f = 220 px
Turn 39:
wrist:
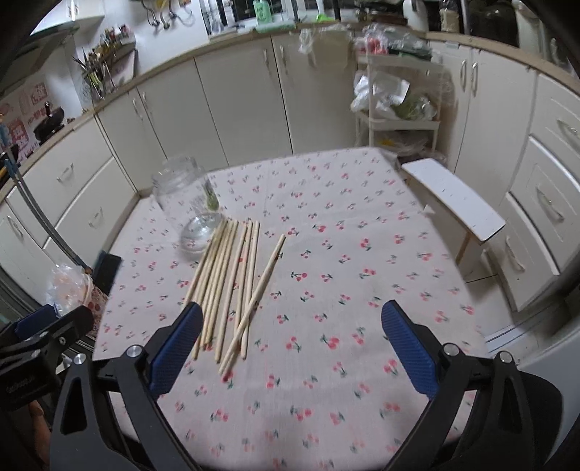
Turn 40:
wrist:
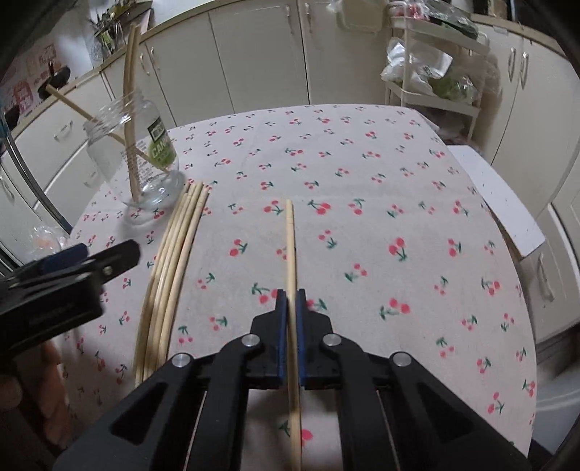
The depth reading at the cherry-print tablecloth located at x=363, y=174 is 0.19 m.
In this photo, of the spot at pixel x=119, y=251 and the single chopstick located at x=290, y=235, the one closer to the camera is the spot at pixel x=119, y=251.
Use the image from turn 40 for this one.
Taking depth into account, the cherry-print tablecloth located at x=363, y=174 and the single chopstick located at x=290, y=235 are 0.09 m apart.
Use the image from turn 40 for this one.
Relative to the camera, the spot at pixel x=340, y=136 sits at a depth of 0.23 m.
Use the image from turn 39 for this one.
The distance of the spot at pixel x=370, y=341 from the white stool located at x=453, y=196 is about 0.59 m.
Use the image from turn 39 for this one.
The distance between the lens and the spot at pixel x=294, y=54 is 0.72 m.
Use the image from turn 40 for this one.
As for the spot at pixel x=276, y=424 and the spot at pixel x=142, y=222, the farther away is the spot at pixel x=142, y=222.
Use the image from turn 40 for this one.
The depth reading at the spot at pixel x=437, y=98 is 0.52 m.
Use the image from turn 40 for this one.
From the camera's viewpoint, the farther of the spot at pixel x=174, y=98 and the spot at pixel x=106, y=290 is the spot at pixel x=174, y=98.
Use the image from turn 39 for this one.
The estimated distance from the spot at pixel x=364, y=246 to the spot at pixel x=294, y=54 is 0.95 m.
